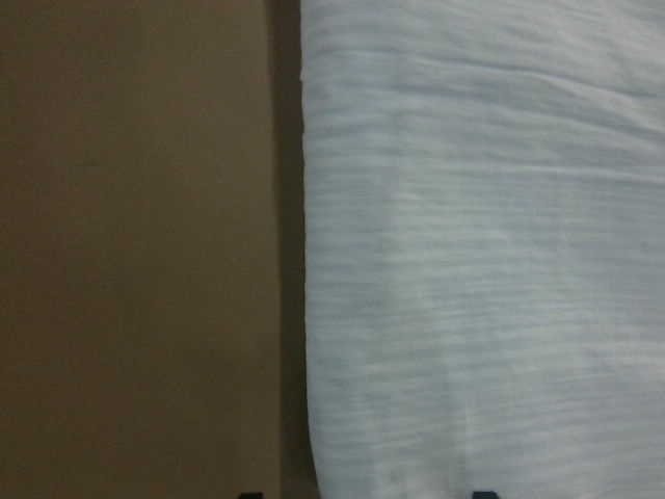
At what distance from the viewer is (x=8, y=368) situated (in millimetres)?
140

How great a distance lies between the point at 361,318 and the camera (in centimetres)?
15.3

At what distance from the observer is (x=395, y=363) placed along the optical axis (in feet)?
0.509

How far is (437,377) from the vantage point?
15.9cm

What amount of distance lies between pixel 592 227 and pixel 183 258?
0.142 m

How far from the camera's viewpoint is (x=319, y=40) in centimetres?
15.3

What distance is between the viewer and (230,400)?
15.1 cm

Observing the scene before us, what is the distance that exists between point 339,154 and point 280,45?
1.58 inches

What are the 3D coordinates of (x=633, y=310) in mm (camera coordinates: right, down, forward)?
(110, 21, 177)

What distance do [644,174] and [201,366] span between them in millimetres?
171

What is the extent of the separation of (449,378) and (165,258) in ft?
0.324

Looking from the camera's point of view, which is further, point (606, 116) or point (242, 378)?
point (606, 116)

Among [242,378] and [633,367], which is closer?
[242,378]

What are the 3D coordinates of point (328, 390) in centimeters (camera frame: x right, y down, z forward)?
(-0.1, 4.3, 15.1)

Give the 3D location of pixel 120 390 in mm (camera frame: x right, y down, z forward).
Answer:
(-64, 41, 145)

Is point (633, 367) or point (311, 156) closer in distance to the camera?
point (311, 156)

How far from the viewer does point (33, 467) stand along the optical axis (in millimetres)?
141

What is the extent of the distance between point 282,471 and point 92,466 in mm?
57

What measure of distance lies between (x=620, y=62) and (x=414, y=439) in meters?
0.153

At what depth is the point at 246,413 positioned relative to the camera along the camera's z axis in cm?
15.2

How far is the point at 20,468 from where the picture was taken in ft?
0.461
